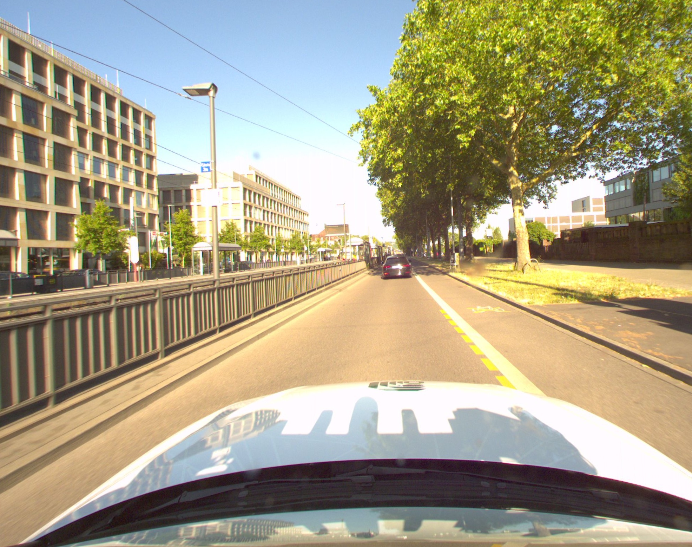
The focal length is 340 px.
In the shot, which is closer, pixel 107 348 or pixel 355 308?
pixel 107 348

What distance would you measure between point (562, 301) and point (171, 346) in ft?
28.5

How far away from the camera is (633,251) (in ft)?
63.1

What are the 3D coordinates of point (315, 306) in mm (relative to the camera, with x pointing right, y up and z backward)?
(-845, -975, -10642)

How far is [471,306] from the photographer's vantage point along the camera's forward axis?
9.32 meters

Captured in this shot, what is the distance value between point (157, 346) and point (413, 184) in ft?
63.9

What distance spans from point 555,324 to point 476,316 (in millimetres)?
1748

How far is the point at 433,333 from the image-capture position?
21.1 feet

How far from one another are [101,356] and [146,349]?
25.5 inches

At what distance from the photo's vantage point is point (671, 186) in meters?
26.3

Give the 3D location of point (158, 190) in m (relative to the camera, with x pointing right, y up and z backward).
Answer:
(-42.96, 19.34, -85.20)

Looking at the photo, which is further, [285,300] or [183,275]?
[183,275]

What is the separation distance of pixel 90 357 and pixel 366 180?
63.4ft

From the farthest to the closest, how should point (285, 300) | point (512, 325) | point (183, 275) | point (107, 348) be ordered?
point (183, 275) > point (285, 300) > point (512, 325) > point (107, 348)

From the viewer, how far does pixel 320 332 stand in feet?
23.1

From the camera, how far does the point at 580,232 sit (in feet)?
90.6

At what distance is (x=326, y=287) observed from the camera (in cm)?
1499

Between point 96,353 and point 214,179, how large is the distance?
368 centimetres

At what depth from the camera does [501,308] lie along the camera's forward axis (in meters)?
8.65

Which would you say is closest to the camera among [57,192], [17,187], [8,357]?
[8,357]

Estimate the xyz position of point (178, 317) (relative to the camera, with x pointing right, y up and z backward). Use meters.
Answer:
(-2.42, -0.62, -5.50)

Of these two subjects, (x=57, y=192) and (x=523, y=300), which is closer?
(x=523, y=300)

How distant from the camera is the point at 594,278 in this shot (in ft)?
40.4
